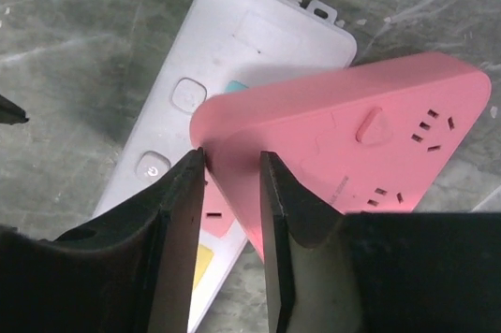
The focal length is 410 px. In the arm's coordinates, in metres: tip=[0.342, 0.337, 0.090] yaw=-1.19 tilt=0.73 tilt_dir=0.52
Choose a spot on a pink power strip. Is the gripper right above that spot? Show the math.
Pink power strip: pixel (365, 124)
Going straight down, the gripper lands at: (232, 159)
Gap right in the picture ≈ 0.050 m
Gap up in the picture ≈ 0.010 m
Picture right, in the arm's axes = (cos(yaw), sin(yaw)) = (cos(-1.19), sin(-1.19)) = (0.372, -0.928)
Picture up, in the arm's axes = (-sin(yaw), cos(yaw)) = (0.928, 0.372)
Move = gap right × picture right + gap up × picture up = 0.050 × (0.372, -0.928) + 0.010 × (0.928, 0.372) = (0.028, -0.043) m
Goal = tip + move = (0.342, 0.337) + (0.028, -0.043) = (0.370, 0.294) m
Distance to move = √(0.028² + (-0.043)²) = 0.051 m
Lined up (within 0.02 m)? 0.051 ≥ 0.02, so no
